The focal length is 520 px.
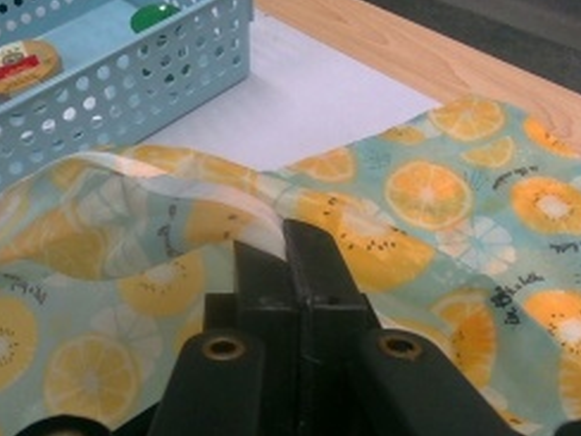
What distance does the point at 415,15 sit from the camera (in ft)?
5.334

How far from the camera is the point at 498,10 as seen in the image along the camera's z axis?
1.609 metres

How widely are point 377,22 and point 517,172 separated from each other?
0.750ft

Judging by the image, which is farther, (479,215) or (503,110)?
(503,110)

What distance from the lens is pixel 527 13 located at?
1593 millimetres

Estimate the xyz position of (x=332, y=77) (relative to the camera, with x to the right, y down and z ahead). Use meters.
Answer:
(0.031, -0.110, 0.414)

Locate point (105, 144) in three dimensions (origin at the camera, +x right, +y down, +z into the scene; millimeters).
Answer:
(-128, -51, 347)

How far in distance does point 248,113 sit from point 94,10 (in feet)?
0.729

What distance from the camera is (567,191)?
0.323 m

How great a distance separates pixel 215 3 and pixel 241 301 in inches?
11.96

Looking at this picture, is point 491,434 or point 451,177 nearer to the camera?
point 491,434

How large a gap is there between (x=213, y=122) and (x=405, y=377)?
337mm

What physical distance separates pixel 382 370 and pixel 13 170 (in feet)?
1.001

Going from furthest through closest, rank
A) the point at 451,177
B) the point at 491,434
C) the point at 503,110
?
1. the point at 503,110
2. the point at 451,177
3. the point at 491,434

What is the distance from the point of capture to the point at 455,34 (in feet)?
5.100

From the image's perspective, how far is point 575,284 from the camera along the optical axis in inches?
11.19

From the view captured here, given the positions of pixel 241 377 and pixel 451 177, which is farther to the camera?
pixel 451 177

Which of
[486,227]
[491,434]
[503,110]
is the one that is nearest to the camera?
[491,434]

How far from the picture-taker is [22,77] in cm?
38.4

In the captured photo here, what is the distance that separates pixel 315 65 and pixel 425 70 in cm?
9.4

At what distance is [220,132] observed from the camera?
0.377 metres

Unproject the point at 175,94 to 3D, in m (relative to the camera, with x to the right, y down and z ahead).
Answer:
(-0.084, -0.089, 0.369)

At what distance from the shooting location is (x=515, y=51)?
149.1 cm
